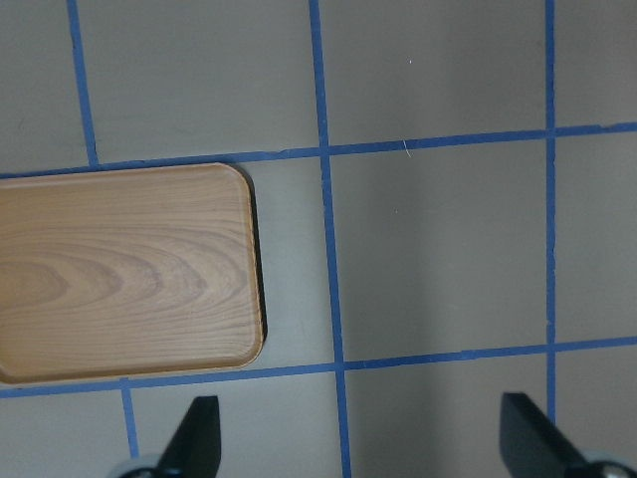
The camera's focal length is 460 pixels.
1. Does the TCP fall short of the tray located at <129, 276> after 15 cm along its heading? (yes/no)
Yes.
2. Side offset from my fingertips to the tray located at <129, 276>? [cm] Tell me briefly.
Taken left-right from the claw, the tray located at <129, 276> is located 22.4 cm left.
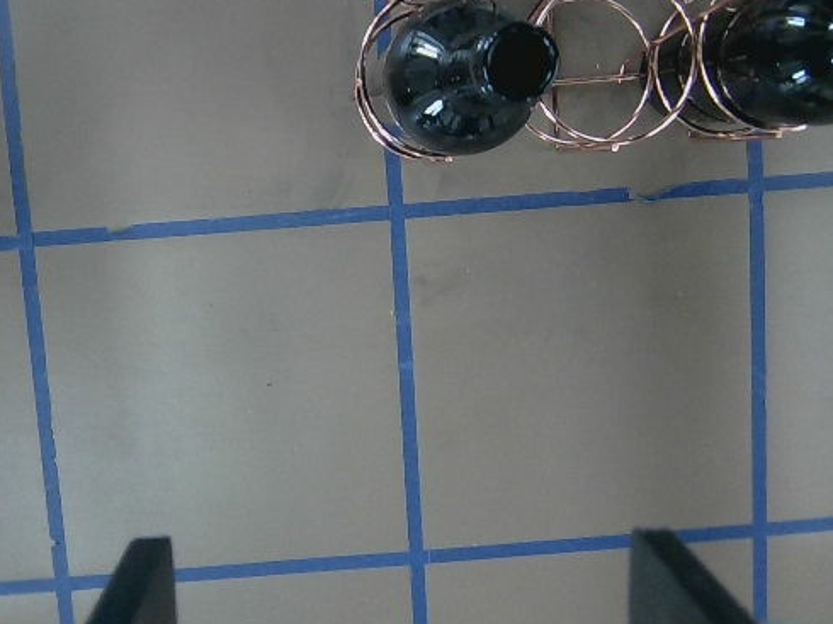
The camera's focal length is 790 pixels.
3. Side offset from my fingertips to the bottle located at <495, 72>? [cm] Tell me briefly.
Taken left-right from the claw, the bottle located at <495, 72> is located 4.0 cm right.
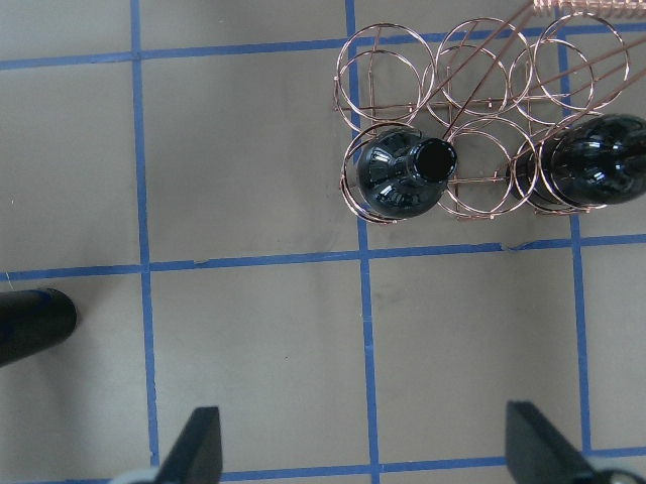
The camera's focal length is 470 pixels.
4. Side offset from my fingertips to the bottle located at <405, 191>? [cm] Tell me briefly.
Taken left-right from the claw, the bottle located at <405, 191> is located 4.6 cm right.
